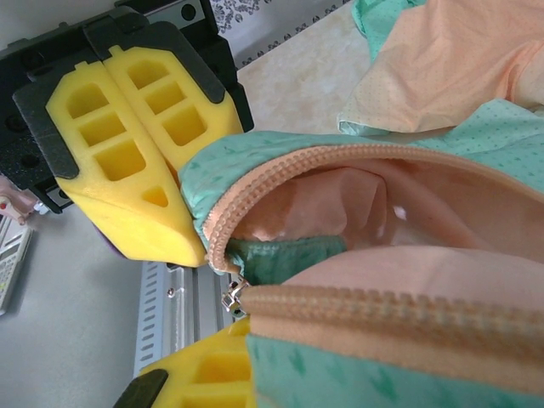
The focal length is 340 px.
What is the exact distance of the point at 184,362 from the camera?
0.218 feet

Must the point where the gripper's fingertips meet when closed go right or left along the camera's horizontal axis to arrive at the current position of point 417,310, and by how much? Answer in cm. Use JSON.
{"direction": "right", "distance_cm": 2.0}

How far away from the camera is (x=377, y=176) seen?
0.309 feet

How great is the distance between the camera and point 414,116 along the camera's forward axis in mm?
317

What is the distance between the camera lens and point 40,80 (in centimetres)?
10.1

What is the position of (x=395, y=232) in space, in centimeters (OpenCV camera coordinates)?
(3.8, 0.8, 10.4)

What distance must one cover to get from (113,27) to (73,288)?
0.488 m

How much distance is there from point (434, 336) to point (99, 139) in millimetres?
93

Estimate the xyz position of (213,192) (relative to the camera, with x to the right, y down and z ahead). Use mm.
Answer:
(-14, -4, 79)

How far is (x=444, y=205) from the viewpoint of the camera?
0.099 m

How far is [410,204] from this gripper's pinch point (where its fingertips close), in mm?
55

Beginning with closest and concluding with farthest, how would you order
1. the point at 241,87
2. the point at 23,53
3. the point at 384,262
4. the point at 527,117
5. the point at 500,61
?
the point at 384,262, the point at 23,53, the point at 241,87, the point at 527,117, the point at 500,61

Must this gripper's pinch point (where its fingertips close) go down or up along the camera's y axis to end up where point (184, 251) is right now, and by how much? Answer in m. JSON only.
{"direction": "up", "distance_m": 0.024}

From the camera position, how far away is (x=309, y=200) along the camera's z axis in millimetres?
88

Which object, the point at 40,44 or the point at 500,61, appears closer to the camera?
the point at 40,44

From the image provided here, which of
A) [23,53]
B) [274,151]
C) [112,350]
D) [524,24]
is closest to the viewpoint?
[274,151]

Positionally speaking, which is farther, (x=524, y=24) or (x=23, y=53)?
(x=524, y=24)

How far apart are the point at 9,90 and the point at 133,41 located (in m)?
0.045

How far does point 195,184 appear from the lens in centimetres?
8.2

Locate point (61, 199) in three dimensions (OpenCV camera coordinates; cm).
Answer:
(-9.2, -0.4, 14.4)

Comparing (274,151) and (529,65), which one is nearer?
(274,151)

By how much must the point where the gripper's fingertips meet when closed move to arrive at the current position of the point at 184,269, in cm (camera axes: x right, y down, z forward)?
(-10.5, 3.9, 30.6)

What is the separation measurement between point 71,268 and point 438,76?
56.7cm

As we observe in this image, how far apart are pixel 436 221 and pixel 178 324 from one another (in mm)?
326

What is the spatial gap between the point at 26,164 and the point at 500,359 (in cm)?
15.2

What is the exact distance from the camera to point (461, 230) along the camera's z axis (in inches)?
4.00

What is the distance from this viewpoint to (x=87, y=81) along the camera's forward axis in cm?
9.6
